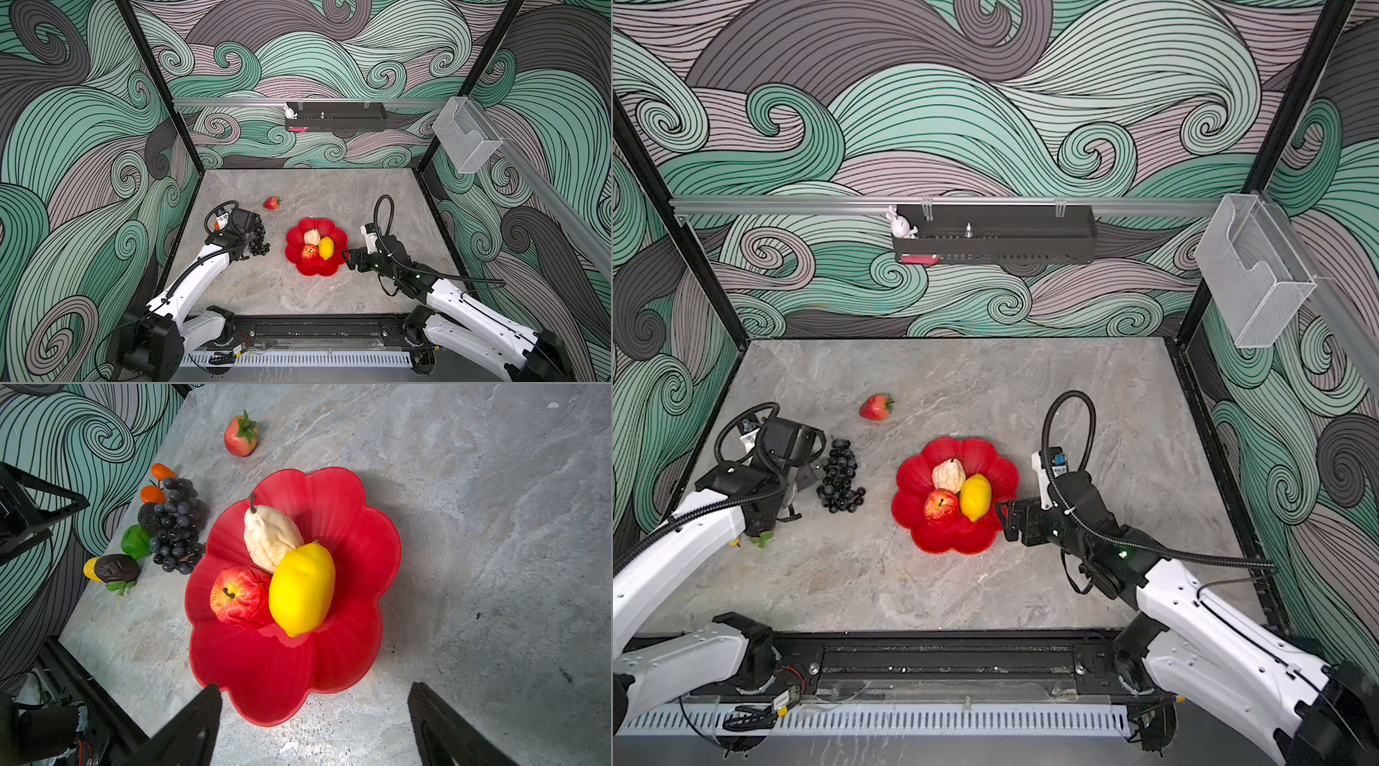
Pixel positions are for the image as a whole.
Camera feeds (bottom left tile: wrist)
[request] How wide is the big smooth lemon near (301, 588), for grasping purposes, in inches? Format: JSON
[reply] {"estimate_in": 2.4}
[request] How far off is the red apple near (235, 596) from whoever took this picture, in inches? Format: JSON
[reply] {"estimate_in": 8.6}
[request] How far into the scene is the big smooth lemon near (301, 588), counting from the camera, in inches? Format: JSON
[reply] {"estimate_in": 7.8}
